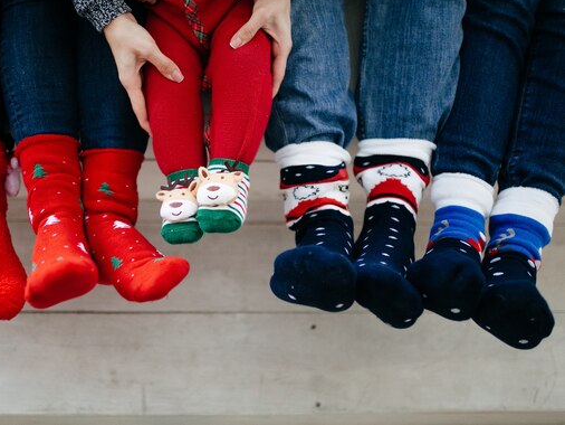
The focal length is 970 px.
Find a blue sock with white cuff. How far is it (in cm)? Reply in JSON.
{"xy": [517, 268], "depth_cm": 132.3}
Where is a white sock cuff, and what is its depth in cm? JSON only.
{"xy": [398, 148], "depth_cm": 138.0}
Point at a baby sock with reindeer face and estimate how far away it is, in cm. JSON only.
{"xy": [222, 196], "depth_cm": 125.0}
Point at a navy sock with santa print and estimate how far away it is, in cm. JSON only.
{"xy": [390, 226], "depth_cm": 135.1}
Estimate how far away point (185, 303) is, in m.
1.732
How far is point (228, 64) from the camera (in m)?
1.325
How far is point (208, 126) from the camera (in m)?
1.352
